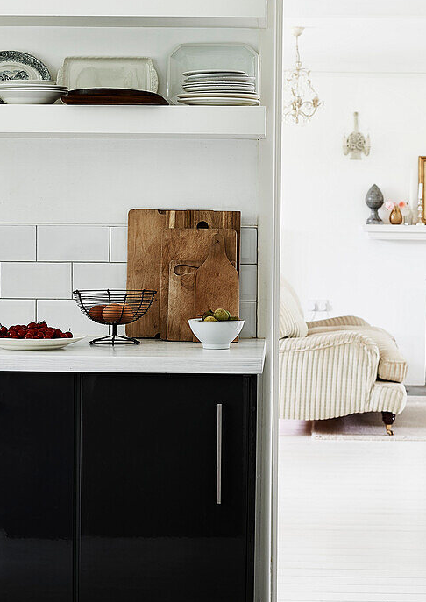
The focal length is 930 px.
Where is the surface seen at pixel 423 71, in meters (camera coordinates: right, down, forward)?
(1.93, -2.11, 8.57)

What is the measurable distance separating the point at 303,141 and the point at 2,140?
6.16 meters

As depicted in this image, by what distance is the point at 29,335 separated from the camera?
2.40 metres

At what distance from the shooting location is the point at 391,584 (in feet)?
11.9

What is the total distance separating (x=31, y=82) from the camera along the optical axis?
102 inches

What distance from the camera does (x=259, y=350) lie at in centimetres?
255

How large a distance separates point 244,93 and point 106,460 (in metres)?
1.09

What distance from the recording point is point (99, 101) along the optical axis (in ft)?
8.42

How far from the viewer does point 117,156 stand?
2852 mm

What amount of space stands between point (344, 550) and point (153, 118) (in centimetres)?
226

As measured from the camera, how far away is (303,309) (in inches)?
343

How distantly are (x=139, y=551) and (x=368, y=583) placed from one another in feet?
5.16

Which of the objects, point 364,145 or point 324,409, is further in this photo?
point 364,145

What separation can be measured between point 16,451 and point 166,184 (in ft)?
3.20

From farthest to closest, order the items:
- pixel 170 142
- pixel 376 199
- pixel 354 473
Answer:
pixel 376 199 → pixel 354 473 → pixel 170 142

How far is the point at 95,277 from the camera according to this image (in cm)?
287

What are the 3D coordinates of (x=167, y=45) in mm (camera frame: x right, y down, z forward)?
(-138, -781, 2827)

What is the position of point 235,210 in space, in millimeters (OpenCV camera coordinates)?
(69, -279, 2877)

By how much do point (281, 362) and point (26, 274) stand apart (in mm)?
3581

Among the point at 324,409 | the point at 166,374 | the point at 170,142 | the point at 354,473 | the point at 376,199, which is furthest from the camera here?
the point at 376,199

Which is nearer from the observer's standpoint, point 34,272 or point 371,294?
point 34,272

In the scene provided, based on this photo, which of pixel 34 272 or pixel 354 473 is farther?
pixel 354 473

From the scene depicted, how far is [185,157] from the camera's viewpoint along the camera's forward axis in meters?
2.85
